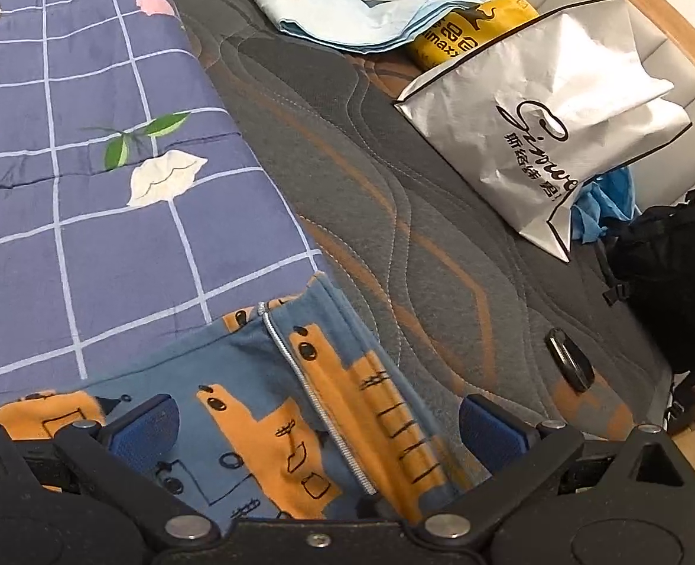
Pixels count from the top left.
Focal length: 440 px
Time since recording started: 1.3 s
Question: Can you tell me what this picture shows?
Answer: A gripper with blue pads is over a bed with a purple-blue checked quilt, a zippered blue and orange patterned fabric, a white shopping bag and a few other items.

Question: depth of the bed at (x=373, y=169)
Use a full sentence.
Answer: The distance from the camera to the bed at (x=373, y=169) comes out to 464 mm.

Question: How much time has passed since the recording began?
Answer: 1.3 seconds

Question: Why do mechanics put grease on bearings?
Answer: Grease reduces friction and wear between the moving parts.

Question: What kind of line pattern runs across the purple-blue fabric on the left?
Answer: A white grid

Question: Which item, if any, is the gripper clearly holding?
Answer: It isn't clearly holding anything

